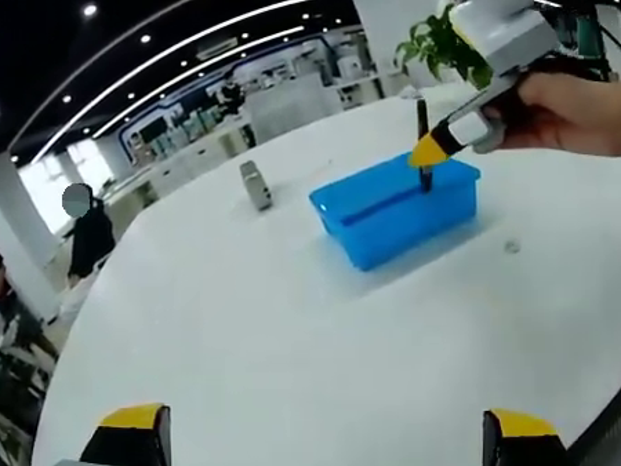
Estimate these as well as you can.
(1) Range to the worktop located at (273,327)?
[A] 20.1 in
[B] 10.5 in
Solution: [B] 10.5 in
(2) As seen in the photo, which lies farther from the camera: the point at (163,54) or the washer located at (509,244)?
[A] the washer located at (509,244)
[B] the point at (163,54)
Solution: [B] the point at (163,54)
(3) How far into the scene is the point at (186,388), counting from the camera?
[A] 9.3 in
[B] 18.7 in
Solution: [A] 9.3 in
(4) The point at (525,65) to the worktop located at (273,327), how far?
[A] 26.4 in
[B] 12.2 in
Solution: [B] 12.2 in
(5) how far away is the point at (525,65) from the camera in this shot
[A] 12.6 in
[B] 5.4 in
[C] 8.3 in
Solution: [B] 5.4 in
